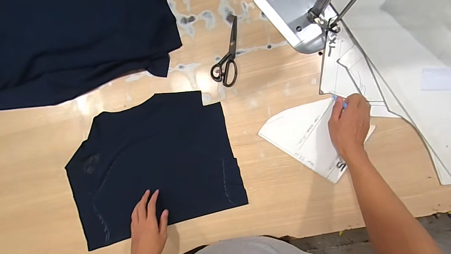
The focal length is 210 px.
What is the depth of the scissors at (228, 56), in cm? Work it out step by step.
Edge pixels: (237, 16), (210, 76)
Real span across the view ≈ 18.5 cm
Span in the image = sqrt((237 - 210)^2 + (76 - 16)^2) = 66 px
Depth = focal length * real span / span in the image = 210 * 18.5 / 66 = 58.9 cm
